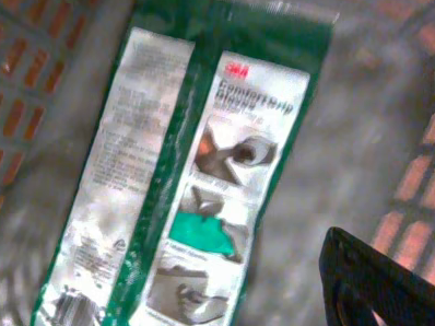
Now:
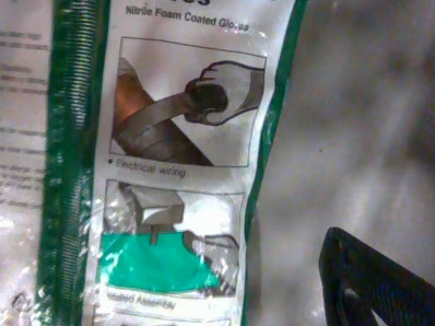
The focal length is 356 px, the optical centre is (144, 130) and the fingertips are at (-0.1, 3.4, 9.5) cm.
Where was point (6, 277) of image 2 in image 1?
[115, 228]
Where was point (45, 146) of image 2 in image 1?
[157, 160]
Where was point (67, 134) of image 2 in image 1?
[170, 156]
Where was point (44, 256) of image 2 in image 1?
[140, 220]
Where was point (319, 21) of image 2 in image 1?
[309, 129]
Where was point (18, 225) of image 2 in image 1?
[130, 200]
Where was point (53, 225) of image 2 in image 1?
[149, 204]
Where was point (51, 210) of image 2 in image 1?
[151, 195]
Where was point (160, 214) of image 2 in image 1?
[210, 206]
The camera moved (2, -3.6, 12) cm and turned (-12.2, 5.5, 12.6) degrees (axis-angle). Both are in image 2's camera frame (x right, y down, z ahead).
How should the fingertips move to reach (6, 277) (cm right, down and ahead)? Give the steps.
Match in image 1: (115, 228)
Lens distortion: small
Without the rotation = (115, 228) rotated by (12.2, -5.5, -12.6) degrees = (96, 158)
Shift in y = 158 - 277 = -119 px
Pixels from centre = 158 - 130 = 28 px
Depth = (focal length * move down - pixels from centre * move ahead) / shift = (356 * (-3.6) - 28 * 12) / (-119) = (-1281.6 - 336) / (-119) = -1617.6 / (-119) = 13.6 cm
Right of the camera = (x - centre x) * depth / focal length = (6 - 144) * 13.6 / 356 = -5.3 cm
Down from the camera = (y - centre y) * depth / focal length = (277 - 130) * 13.6 / 356 = 5.6 cm
Offset = (right, down, depth) - fingertips = (-5.3, 5.6, 13.6) - (-0.1, 3.4, 9.5) = (-5.2, 2.2, 4.1) cm
Between the fingers? no
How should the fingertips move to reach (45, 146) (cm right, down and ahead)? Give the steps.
Match in image 1: (157, 160)
Lens distortion: small
Without the rotation = (157, 160) rotated by (12.2, -5.5, -12.6) degrees = (121, 85)
Shift in x = 121 - 45 = 76 px
Pixels from centre = 121 - 144 = -23 px
Depth = (focal length * move right - pixels from centre * move ahead) / shift = (356 * 2 - (-23) * 12) / 76 = (712 - (-276)) / 76 = 988 / 76 = 13.0 cm
Right of the camera = (x - centre x) * depth / focal length = (45 - 144) * 13.0 / 356 = -3.6 cm
Down from the camera = (y - centre y) * depth / focal length = (146 - 130) * 13.0 / 356 = 0.6 cm
Offset = (right, down, depth) - fingertips = (-3.6, 0.6, 13.0) - (-0.1, 3.4, 9.5) = (-3.5, -2.8, 3.5) cm
Between the fingers? no
